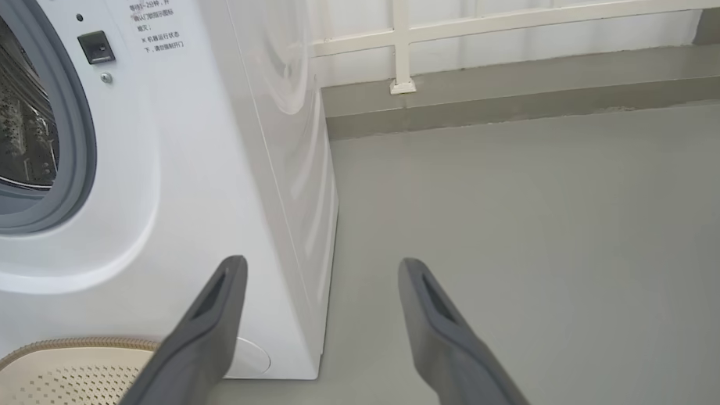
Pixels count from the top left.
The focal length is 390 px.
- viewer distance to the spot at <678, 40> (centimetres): 110.7
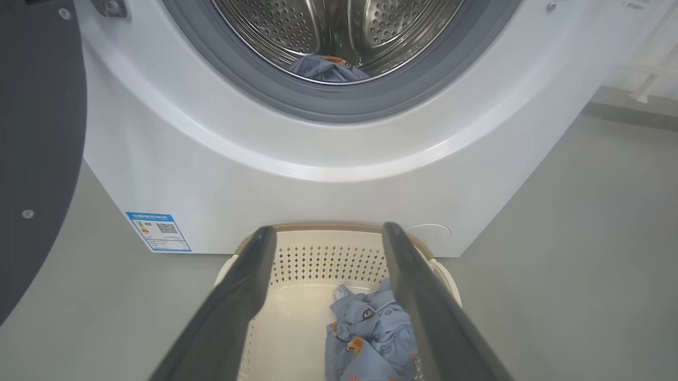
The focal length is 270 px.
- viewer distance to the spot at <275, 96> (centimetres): 27.6
